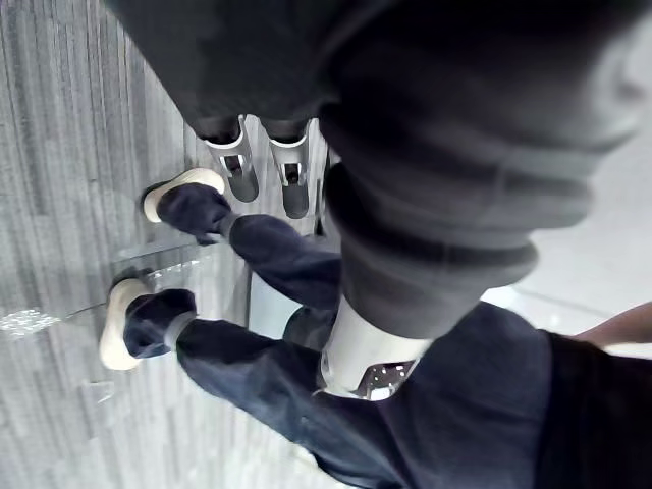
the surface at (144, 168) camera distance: 0.67 meters.
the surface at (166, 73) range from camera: 0.09 meters.
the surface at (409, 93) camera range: 0.06 meters.
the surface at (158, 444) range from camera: 1.03 meters.
